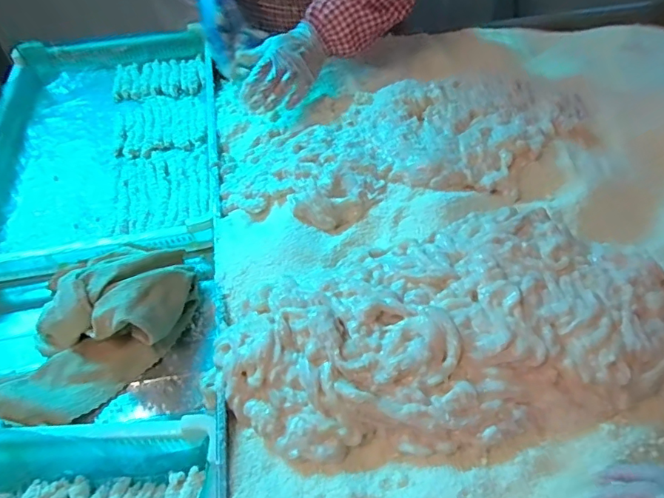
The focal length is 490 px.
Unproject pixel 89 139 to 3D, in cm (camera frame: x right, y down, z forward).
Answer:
(-44.3, -19.9, 92.8)

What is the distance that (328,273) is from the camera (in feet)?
1.80

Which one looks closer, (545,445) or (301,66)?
(545,445)

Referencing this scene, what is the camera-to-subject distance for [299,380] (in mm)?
474

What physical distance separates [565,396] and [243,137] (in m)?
0.60

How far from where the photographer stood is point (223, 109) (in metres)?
0.84

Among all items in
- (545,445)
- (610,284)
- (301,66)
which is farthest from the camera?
(301,66)

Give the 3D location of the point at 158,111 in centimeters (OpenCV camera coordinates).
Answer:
(-33.0, -26.2, 96.5)

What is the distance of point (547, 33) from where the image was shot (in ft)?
3.28

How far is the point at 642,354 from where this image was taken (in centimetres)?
44.9

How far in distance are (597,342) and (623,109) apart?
0.47m

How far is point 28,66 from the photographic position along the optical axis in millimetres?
1041

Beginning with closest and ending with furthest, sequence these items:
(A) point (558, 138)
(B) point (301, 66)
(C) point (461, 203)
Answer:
(C) point (461, 203) → (A) point (558, 138) → (B) point (301, 66)

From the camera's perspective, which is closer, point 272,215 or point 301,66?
point 272,215

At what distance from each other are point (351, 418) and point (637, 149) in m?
0.57

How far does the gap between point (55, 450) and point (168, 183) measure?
446 mm

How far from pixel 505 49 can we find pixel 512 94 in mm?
296

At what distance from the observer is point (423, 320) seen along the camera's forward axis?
47.3 cm

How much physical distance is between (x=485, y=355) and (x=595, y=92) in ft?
1.80

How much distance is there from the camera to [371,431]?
45.6 centimetres

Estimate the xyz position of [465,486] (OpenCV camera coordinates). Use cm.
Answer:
(11.8, 21.1, 41.6)

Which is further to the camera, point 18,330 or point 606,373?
point 18,330

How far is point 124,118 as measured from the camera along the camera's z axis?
0.95 meters
